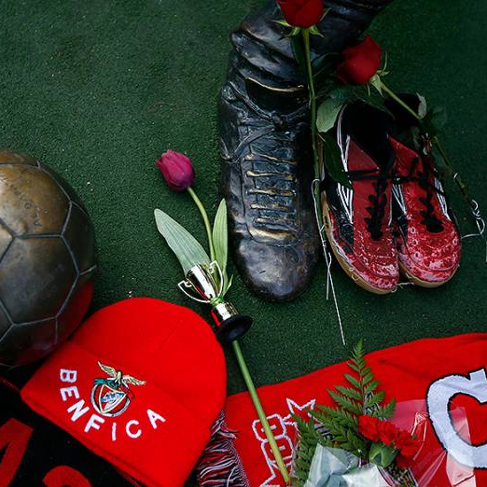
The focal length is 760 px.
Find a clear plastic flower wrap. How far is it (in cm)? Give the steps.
Location: (395, 475)
Edge pixels: (296, 475), (467, 439)
Apparent size = √((467 − 296)² + (475 − 439)²) = 175 px
Real size ≈ 18.4 cm
Depth = focal length × real size / apparent size = 760 × 18.4 / 175 = 79.9 cm
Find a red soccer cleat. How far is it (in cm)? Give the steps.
Location: (363, 200)
Edge pixels: (359, 103), (367, 289)
Apparent size = √((367 − 359)² + (289 − 103)²) = 186 px
Real size ≈ 24.1 cm
Depth = focal length × real size / apparent size = 760 × 24.1 / 186 = 98.5 cm
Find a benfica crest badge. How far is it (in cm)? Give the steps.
Location: (112, 392)
Edge pixels: (102, 414), (121, 372)
Apparent size = √((121 − 102)² + (414 − 372)²) = 46 px
Real size ≈ 5.3 cm
Depth = focal length × real size / apparent size = 760 × 5.3 / 46 = 87.6 cm
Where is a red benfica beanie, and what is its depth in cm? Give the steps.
Location: (137, 387)
Edge pixels: (38, 370), (223, 402)
Apparent size = √((223 − 38)² + (402 − 370)²) = 188 px
Real size ≈ 21.5 cm
Depth = focal length × real size / apparent size = 760 × 21.5 / 188 = 86.9 cm
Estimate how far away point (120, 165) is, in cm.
102.5
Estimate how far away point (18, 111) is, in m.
1.027
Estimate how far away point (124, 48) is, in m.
1.069
